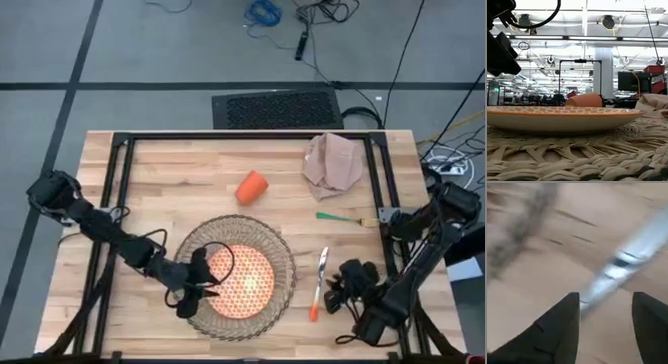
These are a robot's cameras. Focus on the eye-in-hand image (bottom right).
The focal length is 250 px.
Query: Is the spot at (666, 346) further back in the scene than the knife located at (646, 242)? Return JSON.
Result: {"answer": false}
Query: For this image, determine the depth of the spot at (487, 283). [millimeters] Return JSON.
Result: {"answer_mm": 184}
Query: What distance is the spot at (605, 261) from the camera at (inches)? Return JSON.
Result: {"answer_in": 6.6}
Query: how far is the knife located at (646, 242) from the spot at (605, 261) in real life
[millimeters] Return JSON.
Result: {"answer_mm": 30}
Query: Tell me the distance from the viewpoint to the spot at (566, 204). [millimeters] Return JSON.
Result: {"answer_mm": 187}
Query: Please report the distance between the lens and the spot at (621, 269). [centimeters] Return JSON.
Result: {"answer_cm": 16.2}
